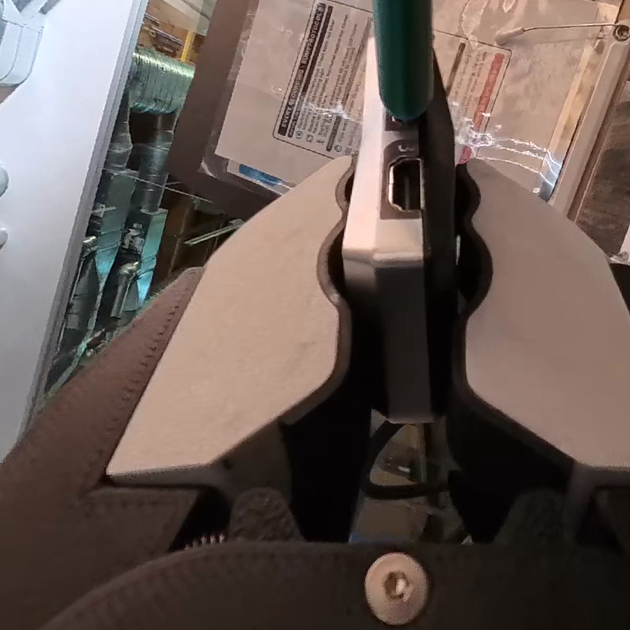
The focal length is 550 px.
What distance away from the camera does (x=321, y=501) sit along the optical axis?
0.312 ft

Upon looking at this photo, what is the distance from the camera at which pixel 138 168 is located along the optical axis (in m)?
4.41

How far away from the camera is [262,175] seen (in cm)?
48.8

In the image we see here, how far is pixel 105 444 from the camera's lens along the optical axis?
7.6cm

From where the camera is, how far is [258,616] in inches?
2.21

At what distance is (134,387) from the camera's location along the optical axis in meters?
0.08

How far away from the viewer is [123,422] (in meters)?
0.08
